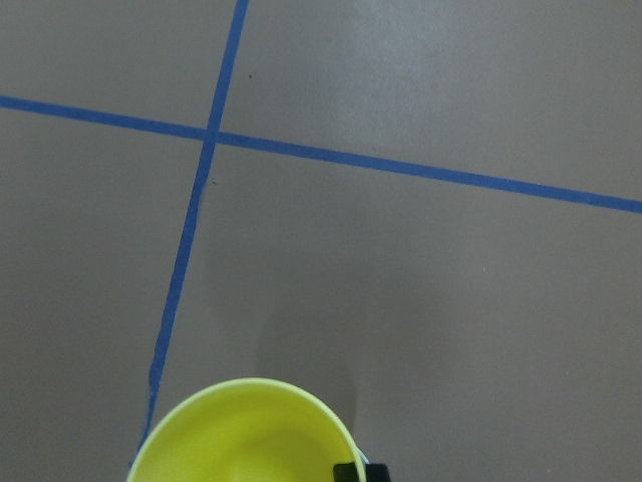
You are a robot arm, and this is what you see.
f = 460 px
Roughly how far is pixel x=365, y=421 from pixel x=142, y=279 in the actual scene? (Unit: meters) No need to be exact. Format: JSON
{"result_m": 0.20}

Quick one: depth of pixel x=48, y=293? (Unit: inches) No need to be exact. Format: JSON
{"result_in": 14}

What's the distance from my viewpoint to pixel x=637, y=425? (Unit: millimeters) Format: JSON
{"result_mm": 354}

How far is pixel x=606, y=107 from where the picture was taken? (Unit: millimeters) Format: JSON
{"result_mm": 391}

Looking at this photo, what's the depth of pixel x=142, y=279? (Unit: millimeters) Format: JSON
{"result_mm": 360}

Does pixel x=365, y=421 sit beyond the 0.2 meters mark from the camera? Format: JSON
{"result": true}

